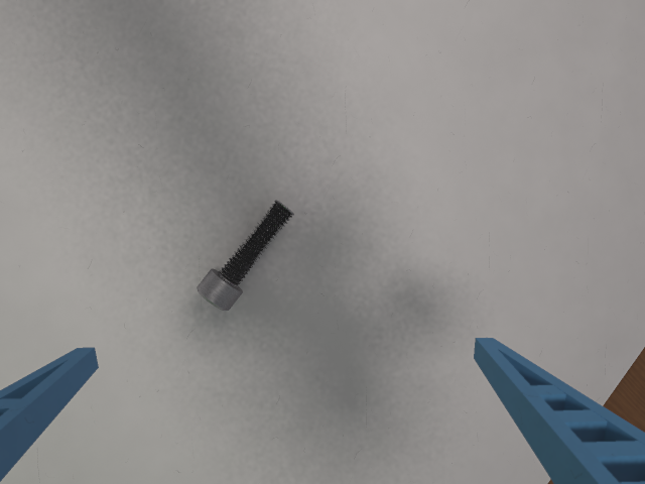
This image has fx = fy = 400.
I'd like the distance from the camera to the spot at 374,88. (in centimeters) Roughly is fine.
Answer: Around 35 cm.
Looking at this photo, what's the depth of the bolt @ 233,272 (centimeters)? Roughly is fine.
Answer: Roughly 31 cm from the viewpoint.
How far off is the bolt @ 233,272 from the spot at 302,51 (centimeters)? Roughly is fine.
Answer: It's about 19 cm.
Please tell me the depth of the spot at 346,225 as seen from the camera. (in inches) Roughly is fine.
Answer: Around 14 in.
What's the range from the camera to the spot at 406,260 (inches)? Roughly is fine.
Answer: Looks like 14 in.
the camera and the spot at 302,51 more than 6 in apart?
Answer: Yes.
